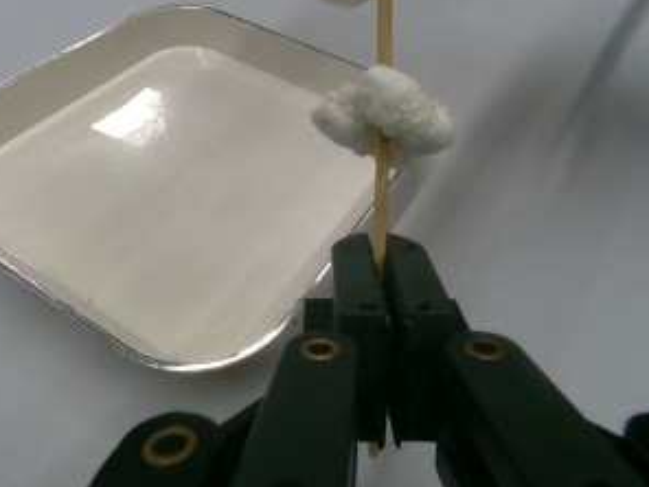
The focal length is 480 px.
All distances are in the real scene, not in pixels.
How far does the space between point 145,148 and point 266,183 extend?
53mm

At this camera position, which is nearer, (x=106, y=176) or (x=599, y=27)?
(x=106, y=176)

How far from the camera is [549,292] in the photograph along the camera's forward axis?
165 millimetres

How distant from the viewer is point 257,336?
0.145 metres

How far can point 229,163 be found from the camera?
19.0cm

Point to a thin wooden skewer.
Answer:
[382,189]

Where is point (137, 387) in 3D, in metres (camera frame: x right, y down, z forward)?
(-0.054, 0.041, 0.135)

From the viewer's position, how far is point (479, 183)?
0.643 ft

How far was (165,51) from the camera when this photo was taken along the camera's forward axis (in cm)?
23.4

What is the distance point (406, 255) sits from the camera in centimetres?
9.6

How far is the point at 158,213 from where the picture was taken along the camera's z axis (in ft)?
0.565

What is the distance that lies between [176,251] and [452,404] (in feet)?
0.389

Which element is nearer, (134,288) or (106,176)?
(134,288)

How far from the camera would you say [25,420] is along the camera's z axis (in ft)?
0.418

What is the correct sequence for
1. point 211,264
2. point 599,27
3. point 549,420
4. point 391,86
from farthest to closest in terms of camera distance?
point 599,27
point 211,264
point 391,86
point 549,420

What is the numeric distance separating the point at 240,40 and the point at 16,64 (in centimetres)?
10.6

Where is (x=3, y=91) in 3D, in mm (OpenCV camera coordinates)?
(-124, -59, 183)

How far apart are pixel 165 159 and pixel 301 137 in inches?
2.21
